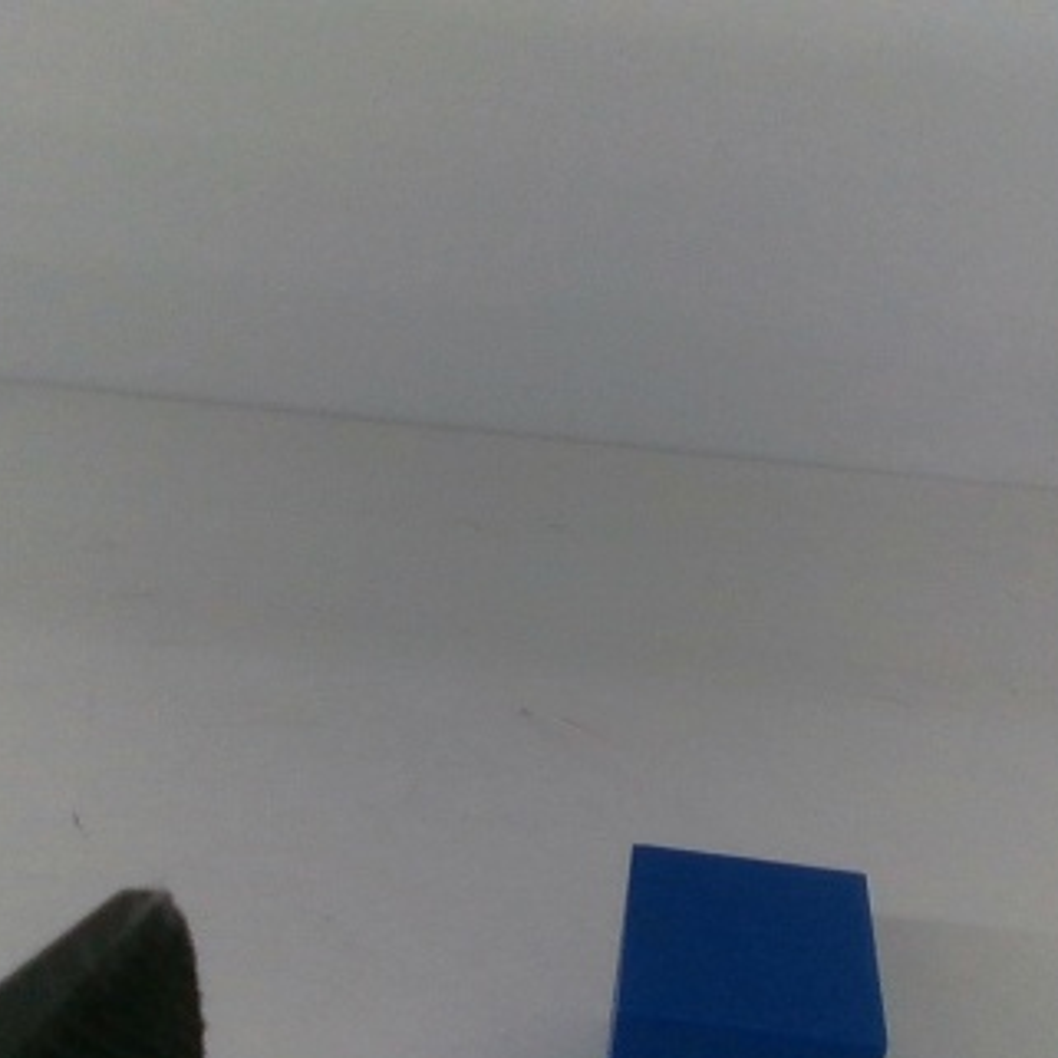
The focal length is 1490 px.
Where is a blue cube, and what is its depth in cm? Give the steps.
Position in the image: (746, 1033)
Edges: (613, 1014), (885, 1044)
Size in pixels = √((885 − 613)² + (1044 − 1014)²) = 274 px
True size ≈ 4.8 cm
Depth = focal length × true size / size in pixels = 1490 × 4.8 / 274 = 26.1 cm
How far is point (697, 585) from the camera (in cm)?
53.7
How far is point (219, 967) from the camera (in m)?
0.337
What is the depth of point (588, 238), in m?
0.613
